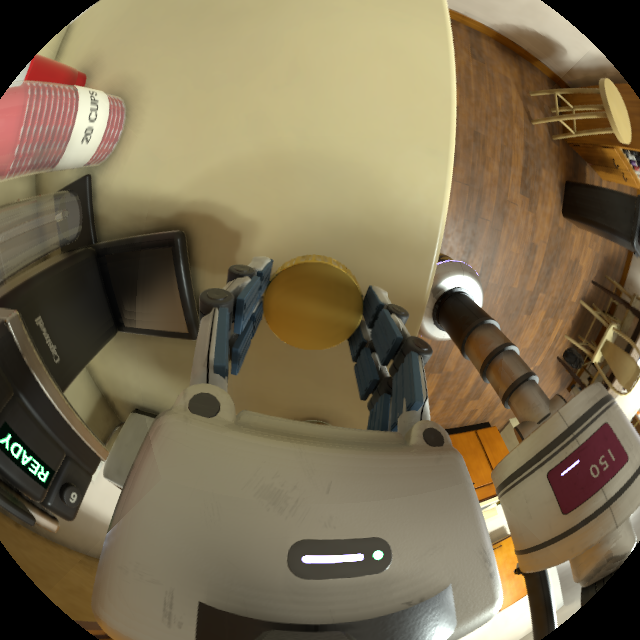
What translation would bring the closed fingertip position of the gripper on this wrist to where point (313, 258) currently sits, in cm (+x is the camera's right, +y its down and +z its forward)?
(0.1, -3.4, -0.9)

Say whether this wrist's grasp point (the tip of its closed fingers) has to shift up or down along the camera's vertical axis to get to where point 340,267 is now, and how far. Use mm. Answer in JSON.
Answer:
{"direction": "up", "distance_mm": 29}

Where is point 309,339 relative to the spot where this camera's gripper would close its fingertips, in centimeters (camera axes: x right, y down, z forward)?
(-0.3, 1.7, 1.8)

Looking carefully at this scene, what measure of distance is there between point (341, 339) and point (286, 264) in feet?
0.213

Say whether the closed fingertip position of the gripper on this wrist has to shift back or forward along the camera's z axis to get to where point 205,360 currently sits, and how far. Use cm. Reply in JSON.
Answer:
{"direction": "back", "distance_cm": 8.7}

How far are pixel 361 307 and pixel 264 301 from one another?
2.52 inches

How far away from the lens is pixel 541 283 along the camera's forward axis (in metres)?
1.144

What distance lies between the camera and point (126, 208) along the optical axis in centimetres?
18.2

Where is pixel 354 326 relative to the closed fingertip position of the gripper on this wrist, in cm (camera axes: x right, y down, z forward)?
(2.9, 0.8, 1.2)

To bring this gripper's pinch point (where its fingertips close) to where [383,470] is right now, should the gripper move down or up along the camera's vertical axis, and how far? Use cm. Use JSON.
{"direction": "down", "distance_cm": 3.7}

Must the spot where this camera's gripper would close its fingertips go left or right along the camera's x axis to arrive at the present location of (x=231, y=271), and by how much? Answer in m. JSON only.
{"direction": "left", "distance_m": 0.041}

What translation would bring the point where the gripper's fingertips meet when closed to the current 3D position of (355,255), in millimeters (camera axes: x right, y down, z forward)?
(39, -59, 70)

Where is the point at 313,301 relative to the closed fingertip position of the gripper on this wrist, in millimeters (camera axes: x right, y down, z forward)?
(0, -9, 2)

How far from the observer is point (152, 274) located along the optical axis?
0.204 m

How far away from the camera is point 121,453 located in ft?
0.874

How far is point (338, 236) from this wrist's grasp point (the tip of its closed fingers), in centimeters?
9.9

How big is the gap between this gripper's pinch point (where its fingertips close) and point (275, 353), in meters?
0.147

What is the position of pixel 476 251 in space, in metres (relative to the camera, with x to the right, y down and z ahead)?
(0.882, -0.386, 1.078)

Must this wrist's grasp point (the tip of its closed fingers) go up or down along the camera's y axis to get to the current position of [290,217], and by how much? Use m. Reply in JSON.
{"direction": "up", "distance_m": 0.091}

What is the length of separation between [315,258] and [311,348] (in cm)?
6.6
